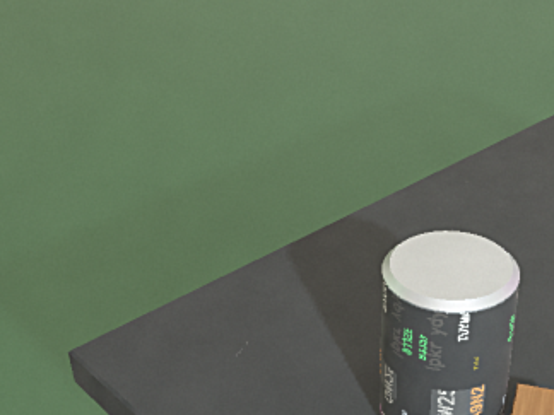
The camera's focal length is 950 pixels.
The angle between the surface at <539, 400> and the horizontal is 0°.
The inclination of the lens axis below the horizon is 31°.
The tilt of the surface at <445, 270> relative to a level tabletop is 0°.
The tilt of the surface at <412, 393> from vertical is 0°.
